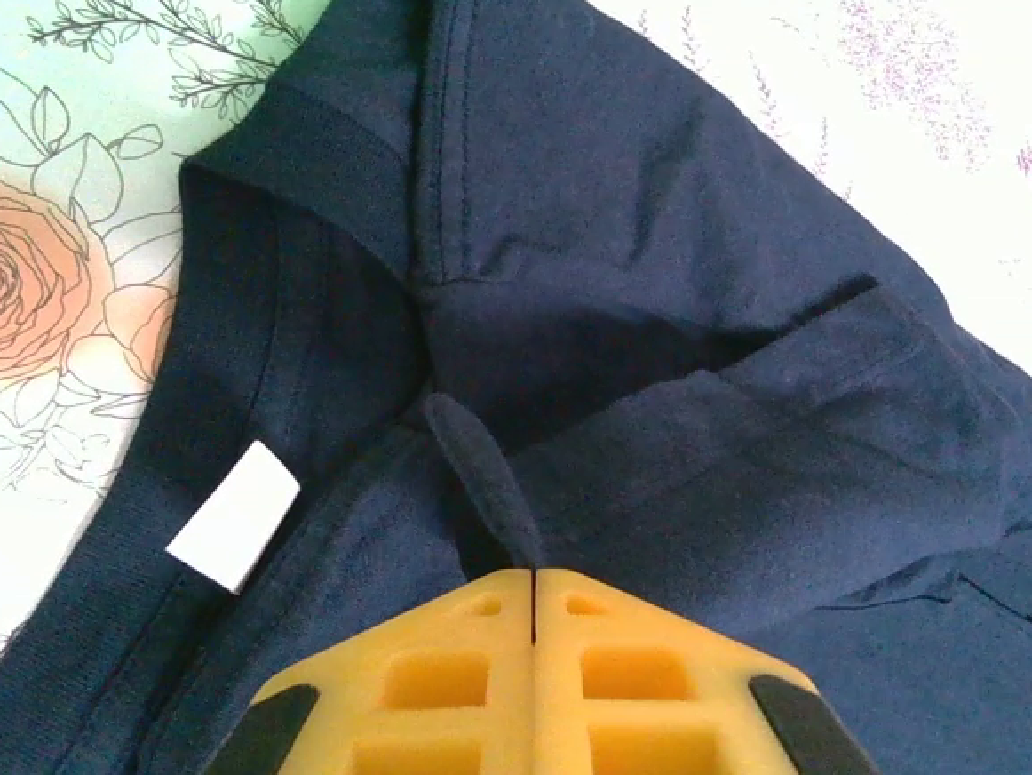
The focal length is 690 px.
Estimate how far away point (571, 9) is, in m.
0.181
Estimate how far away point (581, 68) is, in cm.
18.4
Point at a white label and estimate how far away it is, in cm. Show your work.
Location: (226, 535)
Edge pixels: (201, 573), (274, 455)
Size in pixels = √((274 - 201)² + (573 - 455)²) = 139 px
Real size ≈ 2.7 cm
Distance from the camera = focal length × real size / size in pixels = 690 × 2.7 / 139 = 13.4 cm
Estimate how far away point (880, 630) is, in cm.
25.1
